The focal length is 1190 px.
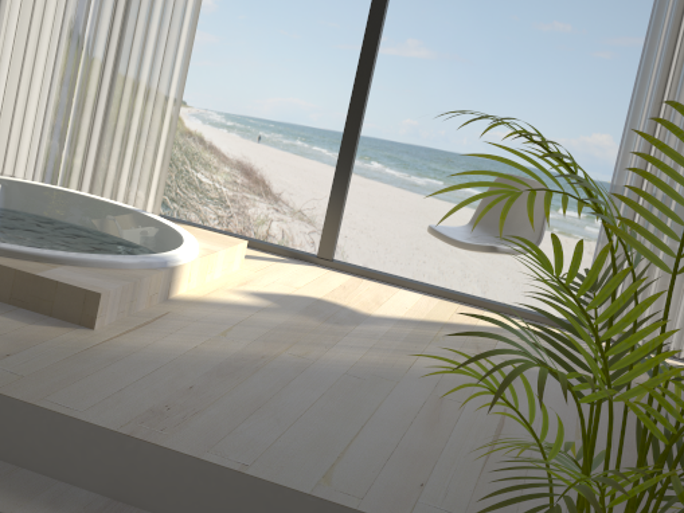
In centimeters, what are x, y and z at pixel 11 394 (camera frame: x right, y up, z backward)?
(-87, -37, -311)

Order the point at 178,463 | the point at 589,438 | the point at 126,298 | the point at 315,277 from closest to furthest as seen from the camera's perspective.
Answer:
1. the point at 589,438
2. the point at 178,463
3. the point at 126,298
4. the point at 315,277

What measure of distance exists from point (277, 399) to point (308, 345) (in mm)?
733

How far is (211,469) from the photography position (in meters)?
2.98

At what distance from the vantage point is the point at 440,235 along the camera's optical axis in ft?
17.1

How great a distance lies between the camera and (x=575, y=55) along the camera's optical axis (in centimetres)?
1557

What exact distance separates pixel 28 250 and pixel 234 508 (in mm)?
1529

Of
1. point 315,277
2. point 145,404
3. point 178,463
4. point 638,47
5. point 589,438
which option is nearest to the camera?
point 589,438

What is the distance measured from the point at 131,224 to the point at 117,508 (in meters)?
2.55

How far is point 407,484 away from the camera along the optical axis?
10.4 ft

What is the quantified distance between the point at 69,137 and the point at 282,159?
10.0 meters

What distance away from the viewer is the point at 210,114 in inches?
619

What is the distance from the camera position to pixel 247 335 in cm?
429

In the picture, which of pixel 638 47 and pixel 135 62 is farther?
pixel 638 47

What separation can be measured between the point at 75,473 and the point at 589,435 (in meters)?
1.49

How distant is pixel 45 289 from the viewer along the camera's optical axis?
3.91m

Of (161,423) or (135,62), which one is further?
(135,62)

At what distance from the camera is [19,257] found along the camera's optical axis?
4075 mm

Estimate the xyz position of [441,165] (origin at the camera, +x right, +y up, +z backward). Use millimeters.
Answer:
(1313, 1215, -16042)

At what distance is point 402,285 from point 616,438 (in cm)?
194

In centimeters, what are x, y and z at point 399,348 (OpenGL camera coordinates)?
(21, -34, -463)

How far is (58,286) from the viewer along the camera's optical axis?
3.90 metres
